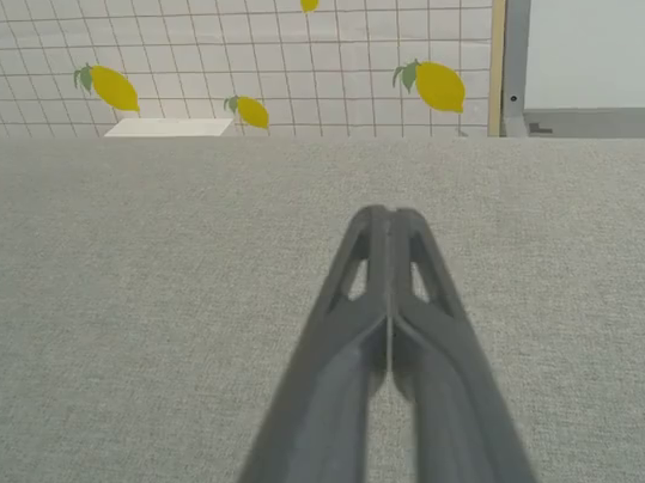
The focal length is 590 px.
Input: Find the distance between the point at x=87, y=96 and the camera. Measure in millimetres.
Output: Approximately 1120 millimetres.
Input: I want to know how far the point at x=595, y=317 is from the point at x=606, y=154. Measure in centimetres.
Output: Around 19.0 centimetres.
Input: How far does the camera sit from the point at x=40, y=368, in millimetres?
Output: The point at x=40, y=368 sits about 314 millimetres away.
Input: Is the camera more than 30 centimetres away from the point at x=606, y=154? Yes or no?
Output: yes
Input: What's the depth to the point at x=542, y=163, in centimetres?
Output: Approximately 42.6 centimetres.
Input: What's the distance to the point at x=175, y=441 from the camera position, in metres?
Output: 0.271 metres or so.
